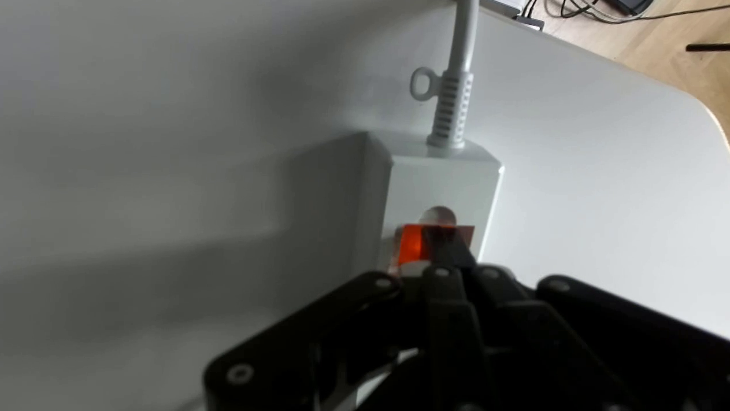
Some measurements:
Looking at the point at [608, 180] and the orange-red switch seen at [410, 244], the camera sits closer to the orange-red switch seen at [410, 244].
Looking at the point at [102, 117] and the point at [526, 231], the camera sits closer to the point at [102, 117].
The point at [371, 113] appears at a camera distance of 18.1 cm.
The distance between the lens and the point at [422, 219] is 16.2 cm.
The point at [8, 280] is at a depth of 18.6 cm.
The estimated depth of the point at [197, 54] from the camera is 16.2 cm.
